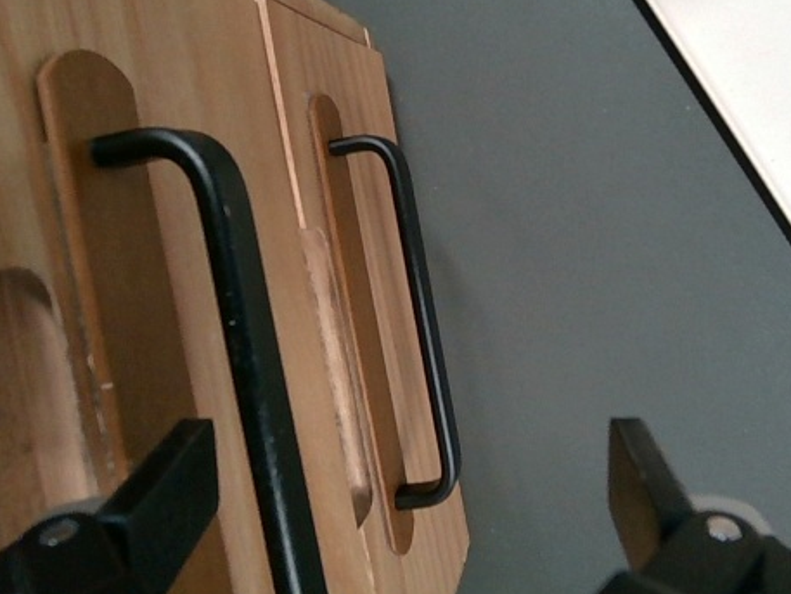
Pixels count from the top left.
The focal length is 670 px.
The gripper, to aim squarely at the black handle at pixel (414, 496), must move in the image down.
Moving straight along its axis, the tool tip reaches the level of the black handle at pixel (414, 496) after 134 mm.
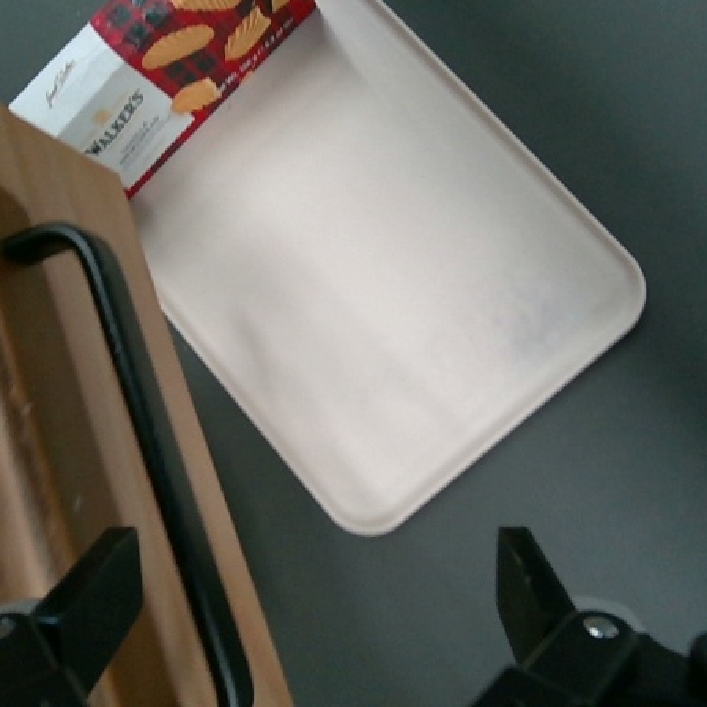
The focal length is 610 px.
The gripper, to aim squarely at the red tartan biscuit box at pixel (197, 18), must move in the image up.
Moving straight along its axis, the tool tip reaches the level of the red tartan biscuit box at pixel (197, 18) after 248 mm.
